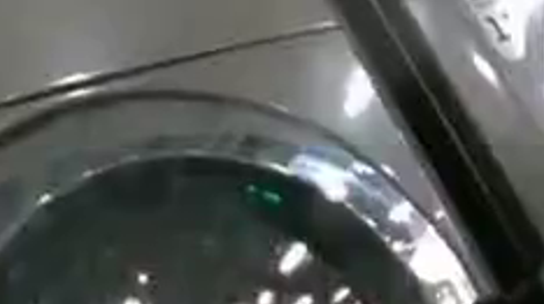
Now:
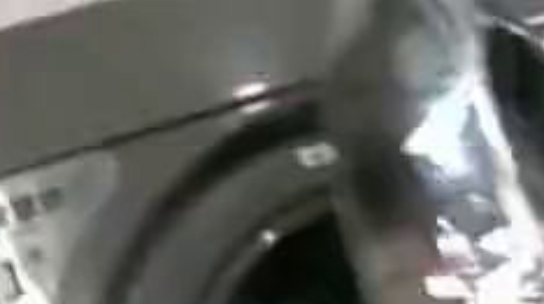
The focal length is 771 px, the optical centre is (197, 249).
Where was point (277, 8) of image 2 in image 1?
[47, 9]
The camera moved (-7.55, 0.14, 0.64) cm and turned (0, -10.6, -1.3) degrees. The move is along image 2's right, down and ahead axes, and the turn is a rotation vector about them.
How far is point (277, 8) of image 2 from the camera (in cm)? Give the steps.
Same point in image 1: (47, 9)
Lens distortion: small
Corrected for the turn = (47, 9) rotated by (0, 10.6, 1.3) degrees = (197, 12)
Shift in x = 197 − 277 = -80 px
Pixels from centre = 197 − 197 = 0 px
Depth = (focal length × move right − pixels from centre × move ahead) ÷ shift = (771 × (-7.55) − 0 × 0.64) ÷ (-80) = (-5821.05 − 0) ÷ (-80) = -5821.05 ÷ (-80) = 72.8 cm
